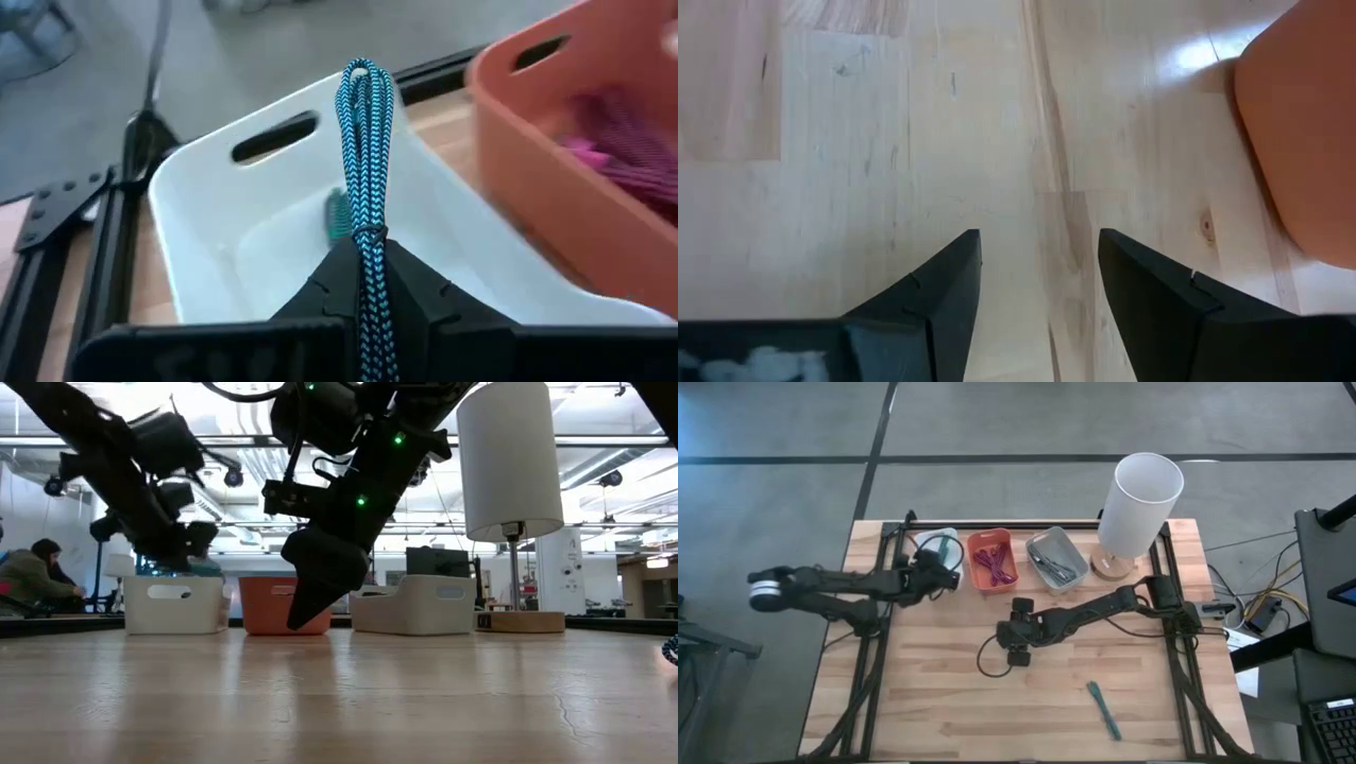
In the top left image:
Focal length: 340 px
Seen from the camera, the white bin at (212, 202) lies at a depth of 7.8 in.
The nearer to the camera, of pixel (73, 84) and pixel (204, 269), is pixel (204, 269).
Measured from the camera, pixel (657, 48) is 8.3 in away.
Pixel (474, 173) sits 9.4 in from the camera.
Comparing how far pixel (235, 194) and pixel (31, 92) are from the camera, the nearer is pixel (235, 194).
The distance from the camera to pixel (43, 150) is 73.6 in.
